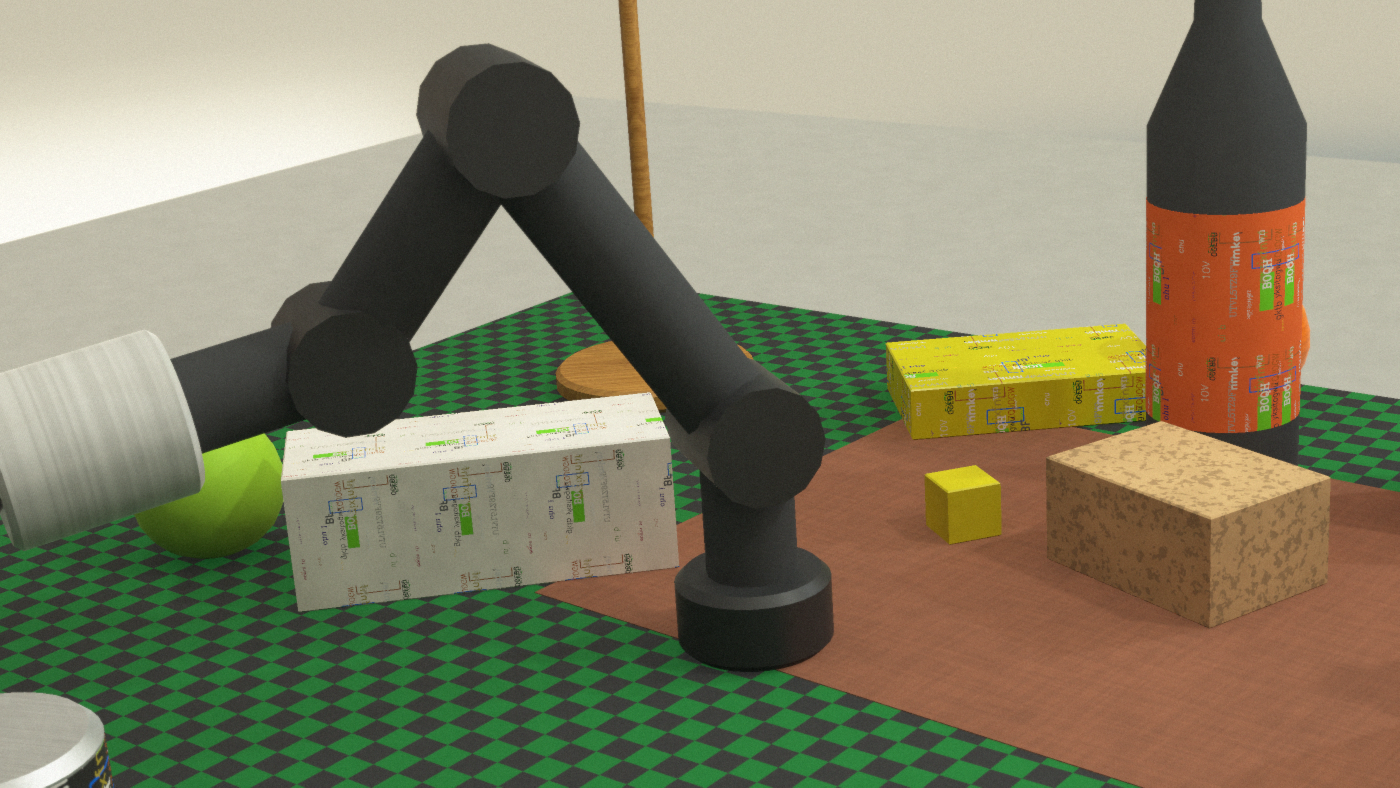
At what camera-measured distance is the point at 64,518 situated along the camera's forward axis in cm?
80.8

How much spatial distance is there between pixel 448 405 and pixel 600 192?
1.551 ft

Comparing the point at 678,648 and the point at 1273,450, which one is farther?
the point at 1273,450

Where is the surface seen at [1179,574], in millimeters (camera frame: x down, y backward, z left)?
(79, -921, -211)

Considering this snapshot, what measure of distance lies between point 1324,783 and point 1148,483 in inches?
7.59

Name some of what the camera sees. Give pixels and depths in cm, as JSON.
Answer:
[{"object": "block", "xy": [963, 504], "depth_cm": 101.7}]

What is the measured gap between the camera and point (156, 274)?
513.2 cm

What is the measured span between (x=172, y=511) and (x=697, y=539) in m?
0.259

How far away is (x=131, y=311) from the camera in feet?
15.786

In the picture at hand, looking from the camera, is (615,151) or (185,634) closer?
(185,634)

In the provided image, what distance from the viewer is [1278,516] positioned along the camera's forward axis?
0.920 meters

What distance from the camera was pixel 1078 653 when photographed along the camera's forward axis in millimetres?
899

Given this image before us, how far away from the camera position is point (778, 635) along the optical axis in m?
0.893

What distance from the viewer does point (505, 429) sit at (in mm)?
1020

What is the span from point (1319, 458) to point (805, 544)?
28.5 cm

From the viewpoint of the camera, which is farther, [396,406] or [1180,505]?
[1180,505]

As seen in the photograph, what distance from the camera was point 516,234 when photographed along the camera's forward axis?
208.26 inches

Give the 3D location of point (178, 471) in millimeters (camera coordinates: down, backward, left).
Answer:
(30, -821, 204)
